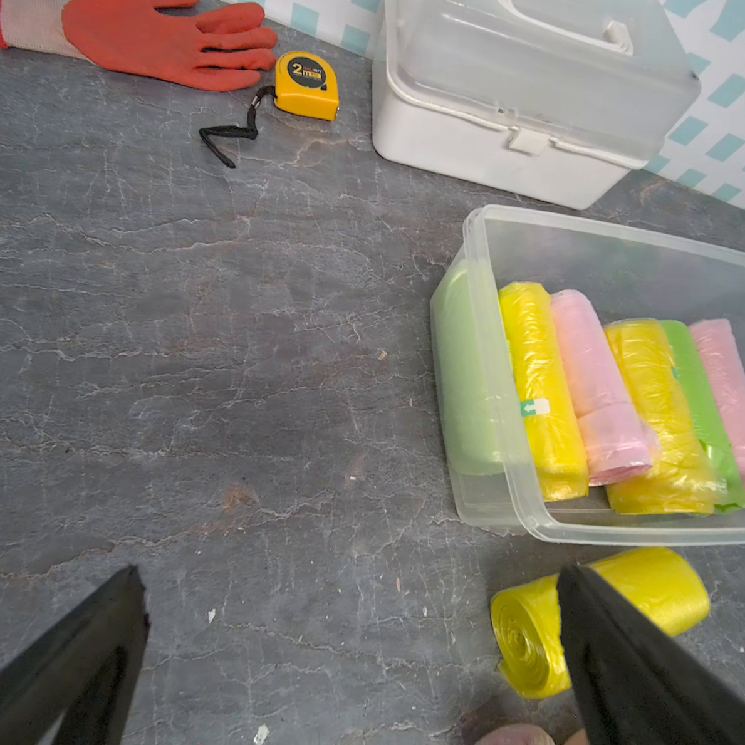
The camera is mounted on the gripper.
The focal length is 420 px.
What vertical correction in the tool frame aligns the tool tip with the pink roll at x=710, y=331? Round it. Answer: 6 cm down
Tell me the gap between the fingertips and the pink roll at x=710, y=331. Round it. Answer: approximately 42 cm
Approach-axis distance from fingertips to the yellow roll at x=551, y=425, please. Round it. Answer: approximately 17 cm
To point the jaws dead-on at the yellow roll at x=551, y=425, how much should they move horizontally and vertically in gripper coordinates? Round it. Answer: 14 cm right and 8 cm down
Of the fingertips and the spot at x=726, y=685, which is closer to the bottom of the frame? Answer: the spot at x=726, y=685
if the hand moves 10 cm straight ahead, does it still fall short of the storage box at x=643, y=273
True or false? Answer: true
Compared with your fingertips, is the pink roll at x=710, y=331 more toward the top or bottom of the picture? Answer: top
